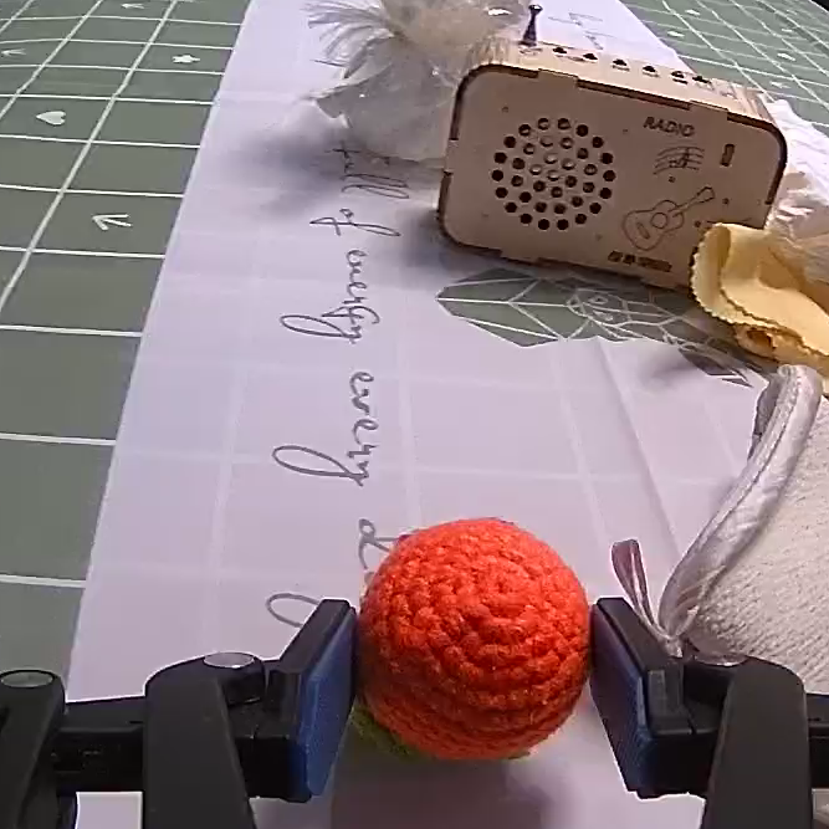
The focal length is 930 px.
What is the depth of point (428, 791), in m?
0.169
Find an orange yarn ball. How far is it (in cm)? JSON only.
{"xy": [475, 623], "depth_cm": 13.4}
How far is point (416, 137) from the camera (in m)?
0.368
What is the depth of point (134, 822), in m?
0.149
